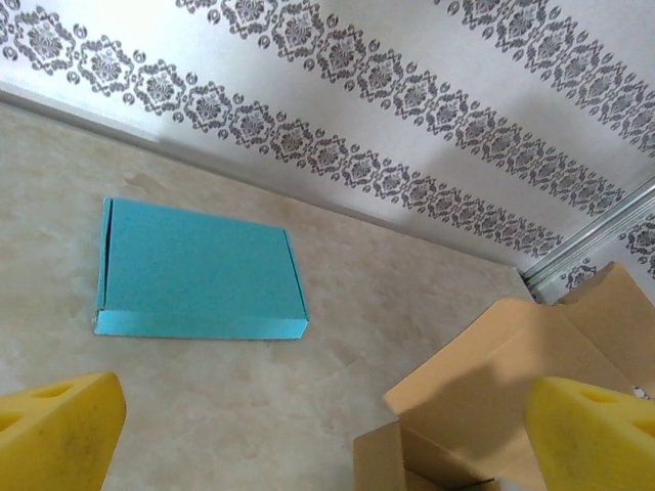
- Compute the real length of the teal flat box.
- About 7.8 in.
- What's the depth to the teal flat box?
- About 15.3 in.
